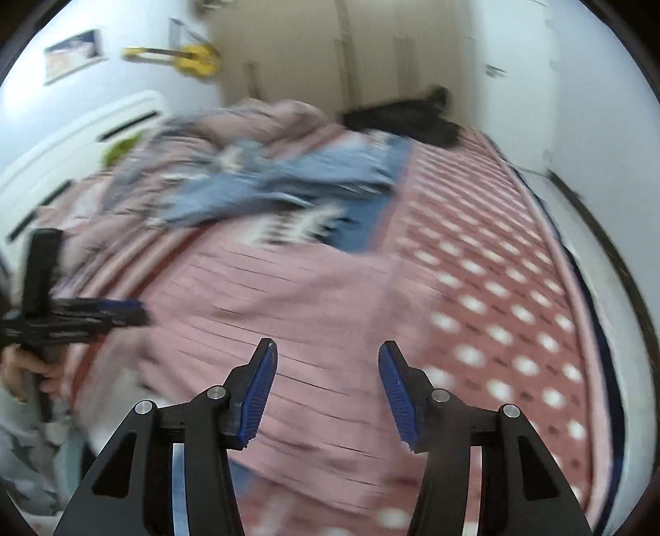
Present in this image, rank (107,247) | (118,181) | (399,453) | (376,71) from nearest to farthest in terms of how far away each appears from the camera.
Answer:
(399,453)
(107,247)
(118,181)
(376,71)

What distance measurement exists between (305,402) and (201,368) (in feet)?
0.35

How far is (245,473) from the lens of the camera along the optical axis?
0.15 m

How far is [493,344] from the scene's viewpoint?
0.19m

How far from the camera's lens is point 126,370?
230 mm

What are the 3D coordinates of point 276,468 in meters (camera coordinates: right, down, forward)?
(-0.036, 0.138, 0.150)

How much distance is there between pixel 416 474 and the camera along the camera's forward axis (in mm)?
133

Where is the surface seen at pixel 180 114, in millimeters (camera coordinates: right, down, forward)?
(-574, -663, 734)

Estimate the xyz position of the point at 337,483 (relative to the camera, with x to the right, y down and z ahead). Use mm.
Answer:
(9, 142, 139)

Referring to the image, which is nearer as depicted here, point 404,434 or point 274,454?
point 404,434

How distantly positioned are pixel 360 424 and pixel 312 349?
7.8 cm

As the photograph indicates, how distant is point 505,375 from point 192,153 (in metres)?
1.00

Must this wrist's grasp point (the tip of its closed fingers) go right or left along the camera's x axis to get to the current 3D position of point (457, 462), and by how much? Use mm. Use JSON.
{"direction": "right", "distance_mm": 32}

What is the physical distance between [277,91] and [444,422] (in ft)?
7.66

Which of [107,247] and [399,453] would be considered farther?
[107,247]

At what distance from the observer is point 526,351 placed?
175 mm

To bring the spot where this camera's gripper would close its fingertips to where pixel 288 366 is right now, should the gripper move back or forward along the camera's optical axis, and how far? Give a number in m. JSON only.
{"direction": "forward", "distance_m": 0.078}

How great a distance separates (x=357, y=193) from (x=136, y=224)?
2.160ft

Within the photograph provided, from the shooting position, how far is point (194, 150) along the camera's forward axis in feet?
2.43

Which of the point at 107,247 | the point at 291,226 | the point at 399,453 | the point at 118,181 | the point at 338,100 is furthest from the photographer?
the point at 338,100

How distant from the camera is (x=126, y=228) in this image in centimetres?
60.6

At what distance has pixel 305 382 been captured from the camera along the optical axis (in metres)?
0.20

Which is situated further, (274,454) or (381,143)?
(381,143)

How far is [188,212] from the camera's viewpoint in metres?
0.48

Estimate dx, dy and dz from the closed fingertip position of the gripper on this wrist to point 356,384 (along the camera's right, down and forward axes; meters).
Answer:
(0.023, 0.044, 0.059)

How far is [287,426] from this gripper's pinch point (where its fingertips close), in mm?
89

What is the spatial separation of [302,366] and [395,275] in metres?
0.14
